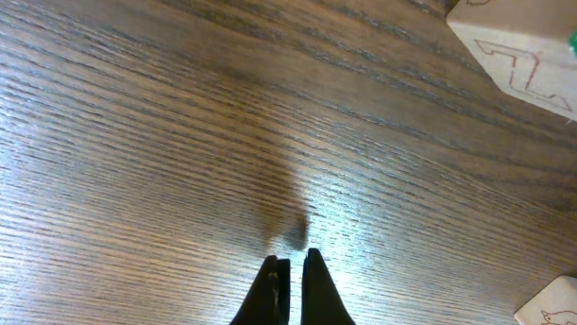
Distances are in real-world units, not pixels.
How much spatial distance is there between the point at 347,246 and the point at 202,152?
0.06m

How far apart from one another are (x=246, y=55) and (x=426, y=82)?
46 millimetres

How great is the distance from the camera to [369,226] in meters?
0.10

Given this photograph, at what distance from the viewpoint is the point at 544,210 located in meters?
0.11

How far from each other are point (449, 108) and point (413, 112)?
10mm

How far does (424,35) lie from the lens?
0.07m

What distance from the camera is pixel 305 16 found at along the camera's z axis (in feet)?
0.22

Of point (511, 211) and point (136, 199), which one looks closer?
point (136, 199)

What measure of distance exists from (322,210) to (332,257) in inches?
0.86

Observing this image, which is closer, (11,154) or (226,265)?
(11,154)

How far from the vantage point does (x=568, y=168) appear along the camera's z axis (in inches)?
4.00

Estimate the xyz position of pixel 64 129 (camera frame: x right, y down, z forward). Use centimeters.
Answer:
(-5.3, -0.8, 7.1)

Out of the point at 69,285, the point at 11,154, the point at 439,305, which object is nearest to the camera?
the point at 11,154

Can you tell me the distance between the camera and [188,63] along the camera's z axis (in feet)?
0.22

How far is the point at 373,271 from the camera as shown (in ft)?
0.37

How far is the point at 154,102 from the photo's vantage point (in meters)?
0.07

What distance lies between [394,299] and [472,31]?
102mm

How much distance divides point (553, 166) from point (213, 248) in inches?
4.46

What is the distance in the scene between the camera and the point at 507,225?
11.1cm

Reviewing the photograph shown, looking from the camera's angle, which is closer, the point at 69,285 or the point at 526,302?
the point at 69,285

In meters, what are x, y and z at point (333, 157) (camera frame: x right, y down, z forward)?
(0.013, -0.001, 0.086)

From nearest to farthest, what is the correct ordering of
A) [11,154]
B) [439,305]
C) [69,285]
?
[11,154], [69,285], [439,305]

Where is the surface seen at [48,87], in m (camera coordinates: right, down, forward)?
(-0.053, -0.017, 0.066)
